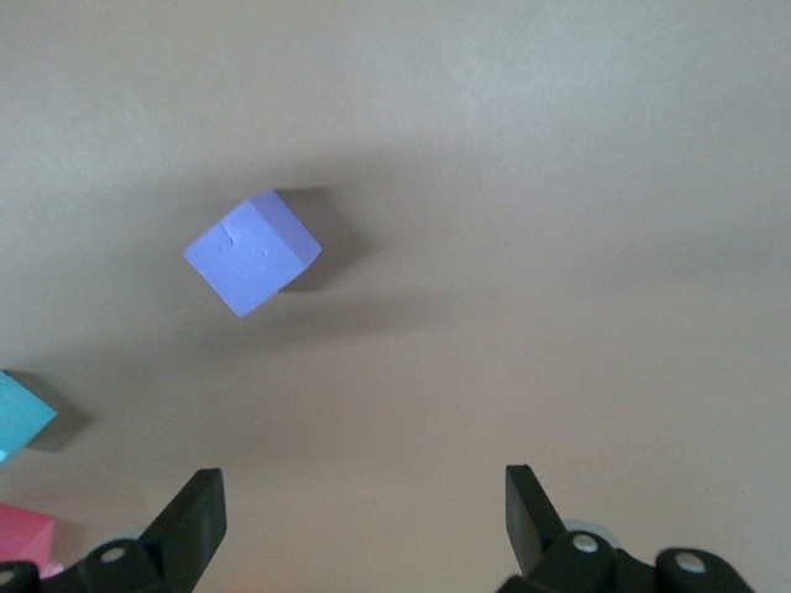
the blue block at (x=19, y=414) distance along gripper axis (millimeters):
241
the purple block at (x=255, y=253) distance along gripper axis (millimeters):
162
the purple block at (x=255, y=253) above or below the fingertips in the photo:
above
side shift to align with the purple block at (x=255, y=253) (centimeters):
8 left
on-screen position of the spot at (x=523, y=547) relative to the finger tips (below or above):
below
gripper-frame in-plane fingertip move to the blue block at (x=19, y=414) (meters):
0.31 left, 0.07 down
